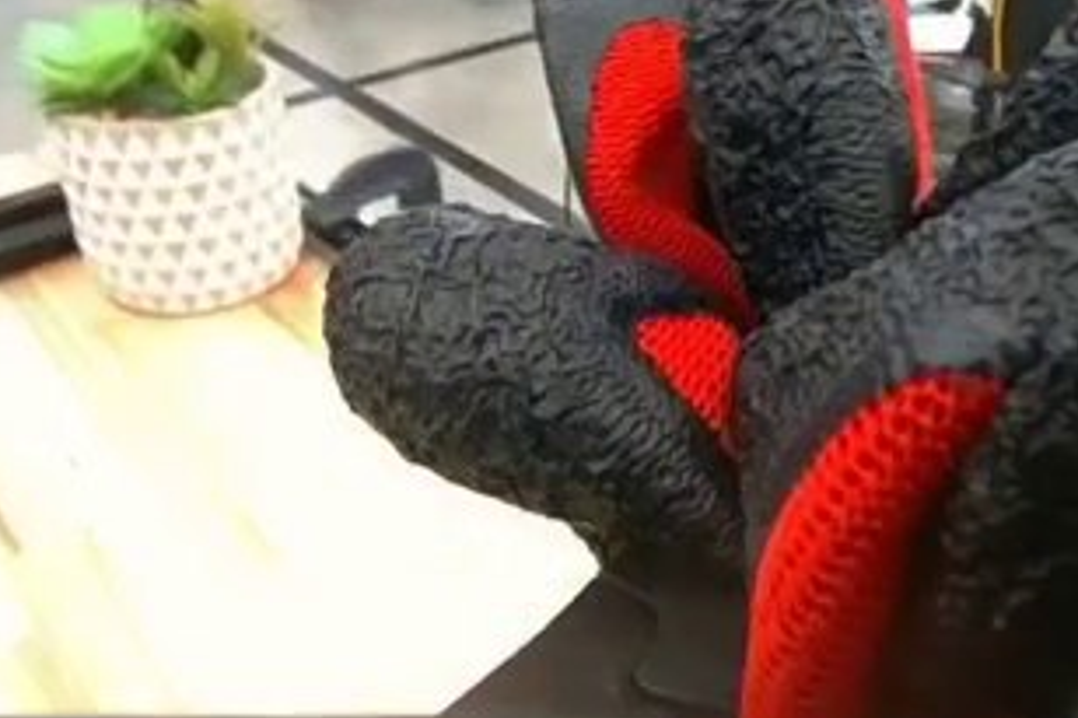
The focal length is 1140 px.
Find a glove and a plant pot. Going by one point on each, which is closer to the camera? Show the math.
Glove: pixel (880, 397), depth ~ 5.8 cm
Plant pot: pixel (173, 180), depth ~ 63.6 cm
Comparison: 5.8 < 63.6
Closer: glove
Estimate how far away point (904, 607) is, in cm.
6.0
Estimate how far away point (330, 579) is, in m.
0.51
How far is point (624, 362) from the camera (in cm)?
8.3
